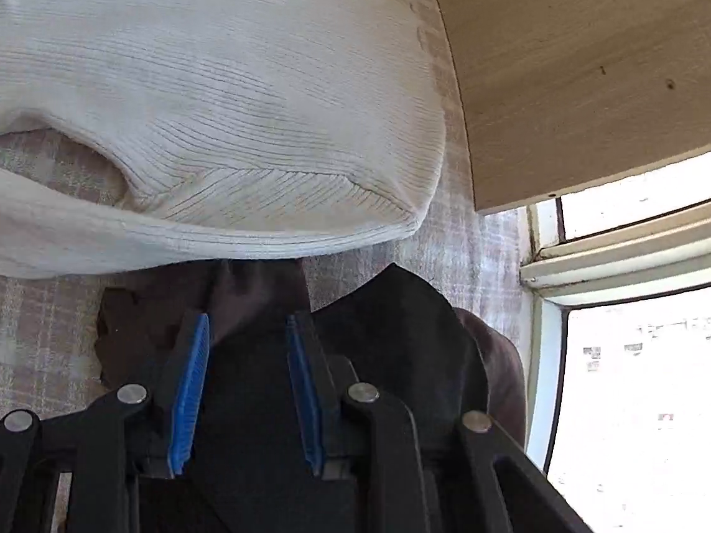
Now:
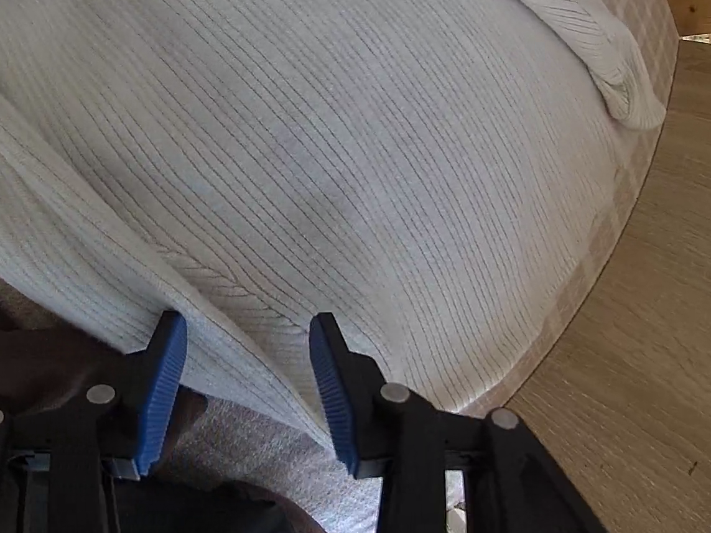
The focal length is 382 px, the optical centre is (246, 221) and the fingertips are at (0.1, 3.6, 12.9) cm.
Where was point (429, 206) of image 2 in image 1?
[318, 81]
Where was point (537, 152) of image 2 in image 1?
[352, 24]
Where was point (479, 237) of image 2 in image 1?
[357, 81]
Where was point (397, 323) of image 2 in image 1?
[358, 143]
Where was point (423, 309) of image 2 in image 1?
[365, 129]
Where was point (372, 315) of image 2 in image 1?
[340, 143]
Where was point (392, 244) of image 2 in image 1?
[315, 107]
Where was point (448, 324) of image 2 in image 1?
[385, 134]
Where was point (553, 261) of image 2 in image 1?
[415, 72]
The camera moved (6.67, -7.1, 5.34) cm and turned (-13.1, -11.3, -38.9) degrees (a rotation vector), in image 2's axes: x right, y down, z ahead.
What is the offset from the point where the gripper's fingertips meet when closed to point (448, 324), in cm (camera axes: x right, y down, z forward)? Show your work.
Match in image 1: (385, 134)
Lens distortion: too large to triangulate
Depth by eye ≈ 14.5 cm
Right of the camera ≈ 8.8 cm
Down from the camera ≈ 4.5 cm
Offset = (right, down, depth) − fingertips = (8.8, 4.5, 14.5) − (0.1, 3.6, 12.9) = (8.7, 0.9, 1.6) cm
Between the fingers? no
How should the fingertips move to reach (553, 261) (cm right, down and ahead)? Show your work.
Match in image 1: (415, 72)
Lens distortion: too large to triangulate
Depth by eye ≈ 15.1 cm
Right of the camera ≈ 16.1 cm
Down from the camera ≈ 2.1 cm
Offset = (right, down, depth) − fingertips = (16.1, 2.1, 15.1) − (0.1, 3.6, 12.9) = (16.0, -1.5, 2.2) cm
Between the fingers? no
